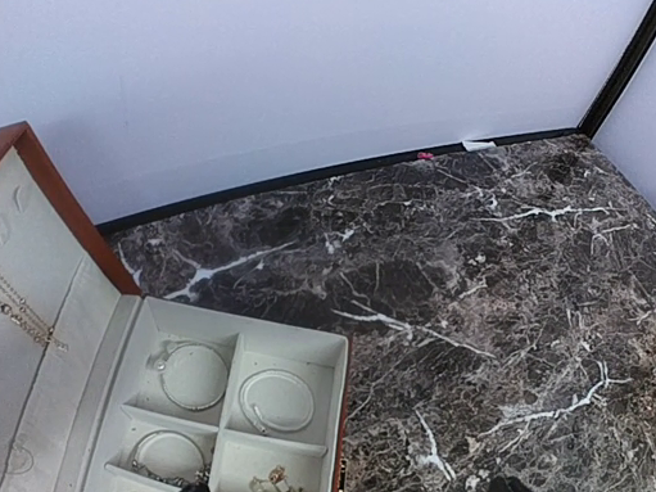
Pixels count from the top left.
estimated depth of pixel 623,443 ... 365mm.
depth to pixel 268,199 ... 496mm.
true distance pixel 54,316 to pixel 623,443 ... 537mm.
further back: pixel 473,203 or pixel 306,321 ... Pixel 473,203.
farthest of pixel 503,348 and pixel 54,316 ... Pixel 503,348.
